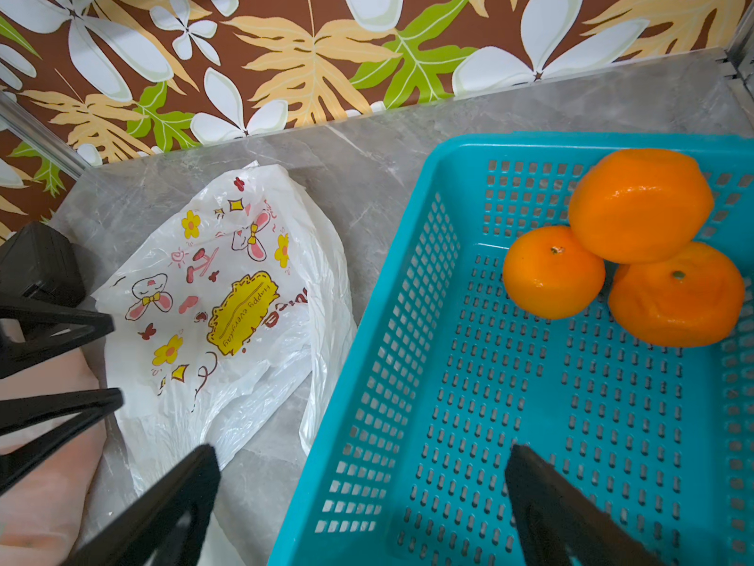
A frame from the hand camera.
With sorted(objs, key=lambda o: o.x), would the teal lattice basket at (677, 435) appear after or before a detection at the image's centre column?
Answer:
after
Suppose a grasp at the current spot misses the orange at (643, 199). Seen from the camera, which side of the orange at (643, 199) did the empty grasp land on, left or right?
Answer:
left
